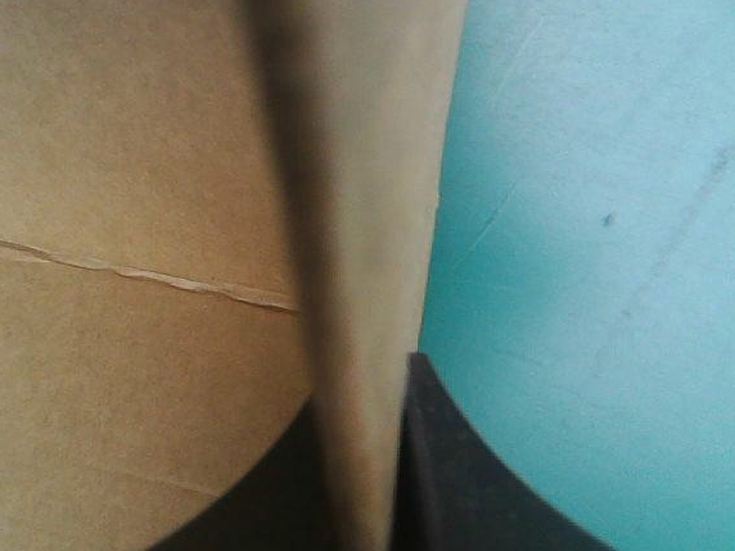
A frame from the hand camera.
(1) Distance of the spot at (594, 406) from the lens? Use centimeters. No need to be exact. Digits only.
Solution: 22
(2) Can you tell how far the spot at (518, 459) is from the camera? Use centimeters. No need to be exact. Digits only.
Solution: 23
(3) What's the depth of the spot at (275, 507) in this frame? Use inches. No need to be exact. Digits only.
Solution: 3
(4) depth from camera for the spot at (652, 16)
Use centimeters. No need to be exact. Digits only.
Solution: 19
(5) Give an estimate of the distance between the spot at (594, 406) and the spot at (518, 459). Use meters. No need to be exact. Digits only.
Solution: 0.03
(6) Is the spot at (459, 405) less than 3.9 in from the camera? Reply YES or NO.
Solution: NO
